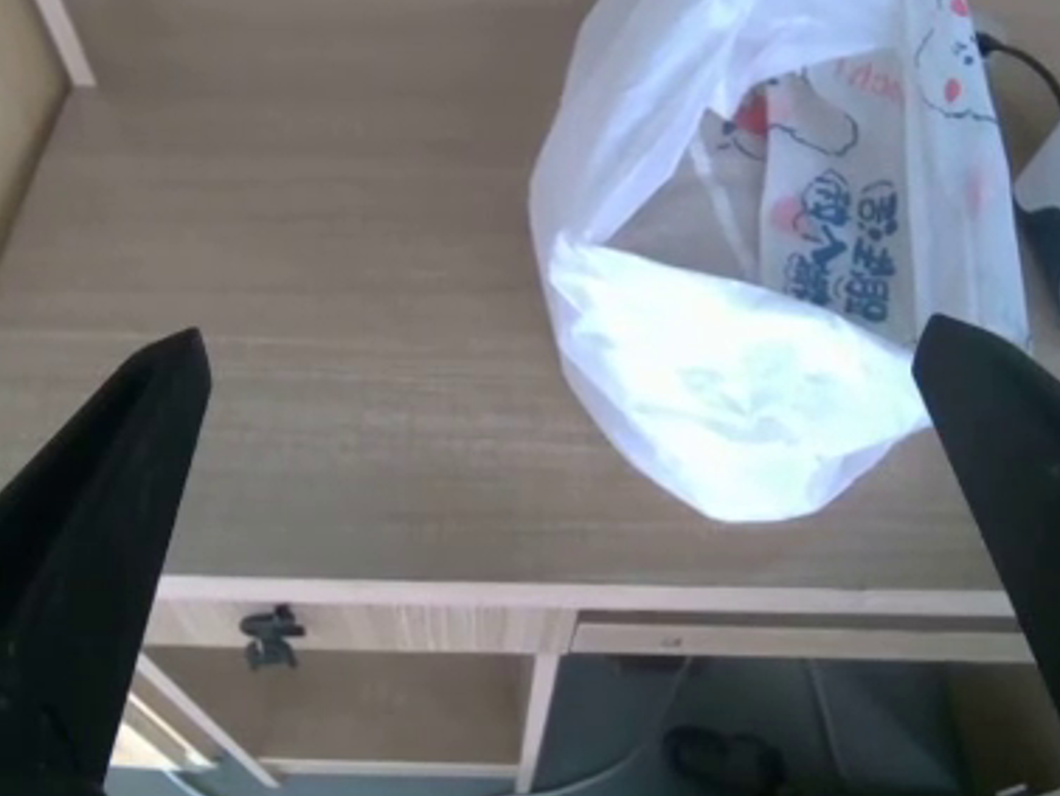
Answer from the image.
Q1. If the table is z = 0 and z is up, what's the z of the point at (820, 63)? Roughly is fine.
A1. Its height is 0.04 m.

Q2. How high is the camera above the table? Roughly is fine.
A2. The camera is at 0.38 m.

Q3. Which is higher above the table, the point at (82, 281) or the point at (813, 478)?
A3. The point at (813, 478) is higher.

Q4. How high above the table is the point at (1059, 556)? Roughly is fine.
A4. It's 0.29 m up.

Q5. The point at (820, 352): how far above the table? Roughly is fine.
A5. It's 0.10 m up.

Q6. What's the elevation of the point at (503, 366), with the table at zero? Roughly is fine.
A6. Its height is 0.00 m.

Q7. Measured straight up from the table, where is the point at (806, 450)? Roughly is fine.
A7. Its height is 0.07 m.

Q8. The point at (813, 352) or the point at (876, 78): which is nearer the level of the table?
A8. The point at (876, 78) is lower.

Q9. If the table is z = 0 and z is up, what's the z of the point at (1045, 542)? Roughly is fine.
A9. It's 0.29 m up.

